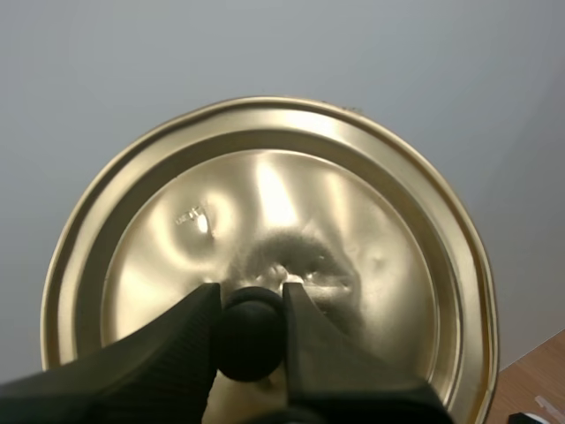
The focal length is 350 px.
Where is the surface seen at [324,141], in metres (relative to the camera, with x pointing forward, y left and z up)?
(0.132, -0.014, 0.027)

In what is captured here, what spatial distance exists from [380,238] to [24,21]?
0.984ft

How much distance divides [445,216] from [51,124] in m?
0.300

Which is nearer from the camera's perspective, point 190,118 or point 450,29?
point 190,118

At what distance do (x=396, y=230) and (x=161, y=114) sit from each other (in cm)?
23.9

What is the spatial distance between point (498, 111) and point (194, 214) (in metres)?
0.397

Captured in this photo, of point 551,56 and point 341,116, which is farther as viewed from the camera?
point 551,56

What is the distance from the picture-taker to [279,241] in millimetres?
137

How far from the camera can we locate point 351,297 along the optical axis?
0.134m

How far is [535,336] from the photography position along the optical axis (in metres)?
0.577

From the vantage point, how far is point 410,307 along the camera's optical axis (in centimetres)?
13.3

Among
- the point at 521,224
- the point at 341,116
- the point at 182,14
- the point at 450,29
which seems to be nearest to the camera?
the point at 341,116

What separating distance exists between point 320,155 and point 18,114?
0.265 metres

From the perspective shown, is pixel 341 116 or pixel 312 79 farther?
pixel 312 79

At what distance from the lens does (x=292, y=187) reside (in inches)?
5.44

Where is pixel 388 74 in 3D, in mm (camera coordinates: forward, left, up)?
(341, -100, 136)

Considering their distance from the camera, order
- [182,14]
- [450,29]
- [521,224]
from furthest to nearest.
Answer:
[521,224], [450,29], [182,14]

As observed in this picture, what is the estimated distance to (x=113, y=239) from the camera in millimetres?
142

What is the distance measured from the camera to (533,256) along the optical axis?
503mm

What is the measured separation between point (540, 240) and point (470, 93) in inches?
10.55

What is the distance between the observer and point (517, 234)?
475 millimetres

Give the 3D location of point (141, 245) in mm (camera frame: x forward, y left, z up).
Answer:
(143, 62, -14)

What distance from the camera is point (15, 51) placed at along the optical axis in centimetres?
25.5
